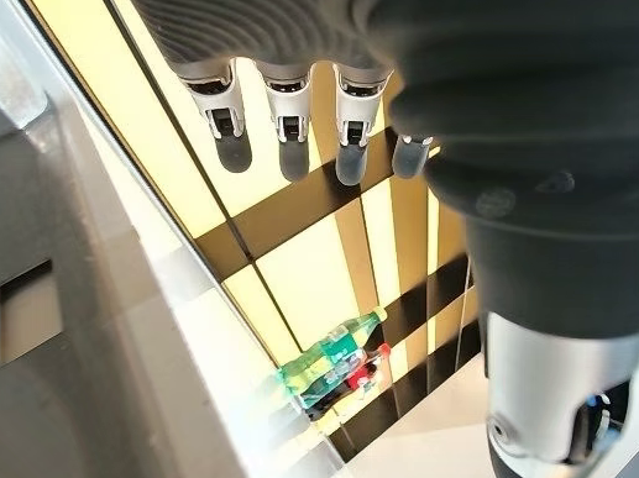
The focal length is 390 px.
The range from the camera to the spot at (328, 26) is 7.5 centimeters.
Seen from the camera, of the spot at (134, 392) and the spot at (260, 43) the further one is the spot at (134, 392).
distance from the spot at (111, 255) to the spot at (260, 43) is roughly 10.2 centimeters
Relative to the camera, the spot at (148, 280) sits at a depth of 13.3 centimeters.
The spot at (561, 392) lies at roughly 8.7 centimeters from the camera.
